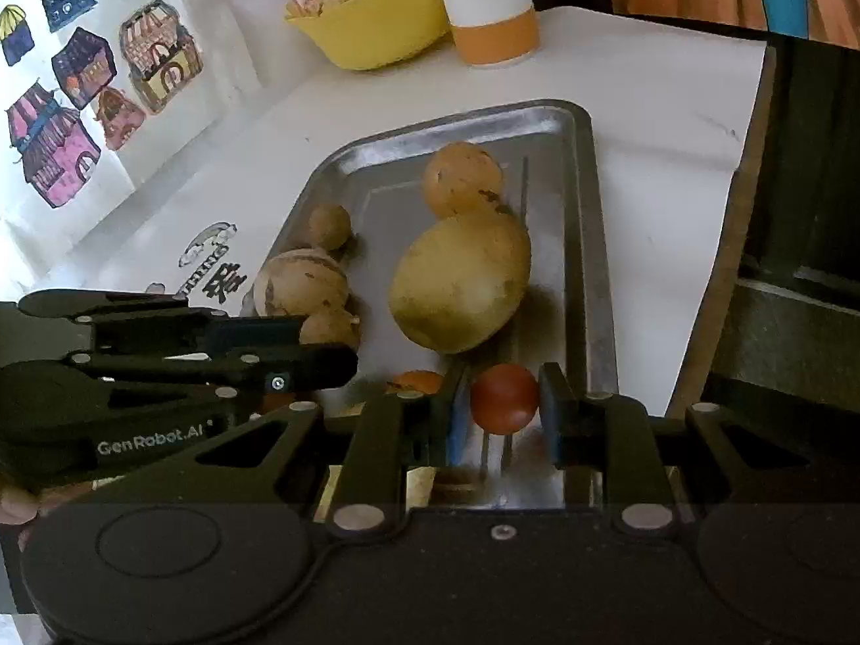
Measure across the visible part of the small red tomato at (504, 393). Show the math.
Physical size ≈ 2.1 cm
Edges: (504, 363), (504, 436)
Size in the image = 436 - 363 = 73 px
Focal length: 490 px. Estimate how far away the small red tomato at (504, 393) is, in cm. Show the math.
Depth = focal length · physical size / size in the image = 490 · 2.1 / 73 = 14.1 cm
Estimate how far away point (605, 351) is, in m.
0.183
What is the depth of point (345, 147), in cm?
35.7
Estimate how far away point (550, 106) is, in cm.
31.5
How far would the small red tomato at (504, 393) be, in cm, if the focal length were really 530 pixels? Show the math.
Depth = focal length · physical size / size in the image = 530 · 2.1 / 73 = 15.2 cm
